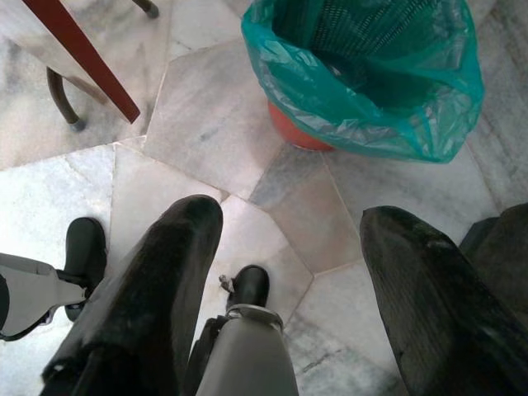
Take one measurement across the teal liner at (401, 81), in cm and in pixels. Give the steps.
Real size ≈ 26.2 cm
Opposite edges: (258, 81), (482, 81)
Apparent size = 482 - 258 = 224 px
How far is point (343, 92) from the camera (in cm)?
41.3
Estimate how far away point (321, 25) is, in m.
0.545
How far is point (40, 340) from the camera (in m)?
0.625
